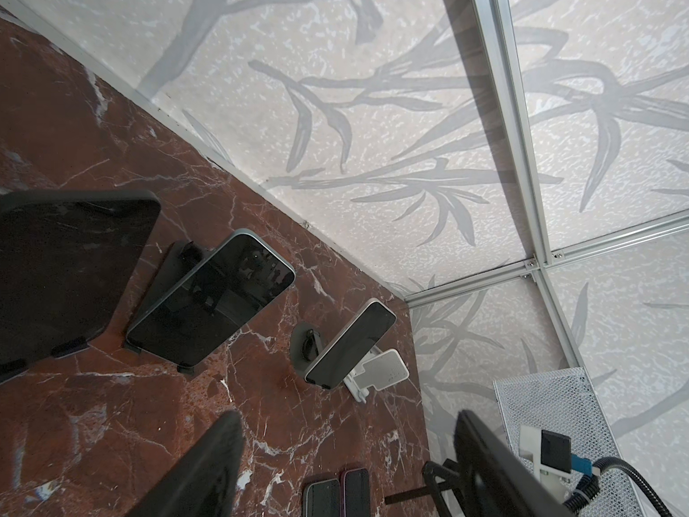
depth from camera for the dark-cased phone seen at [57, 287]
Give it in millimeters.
178 millimeters
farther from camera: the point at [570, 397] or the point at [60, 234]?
The point at [570, 397]
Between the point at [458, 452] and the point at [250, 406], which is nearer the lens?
The point at [458, 452]
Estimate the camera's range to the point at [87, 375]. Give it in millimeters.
254 millimeters
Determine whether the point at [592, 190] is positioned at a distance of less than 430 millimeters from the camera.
No
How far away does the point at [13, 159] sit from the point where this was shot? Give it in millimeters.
257 millimeters
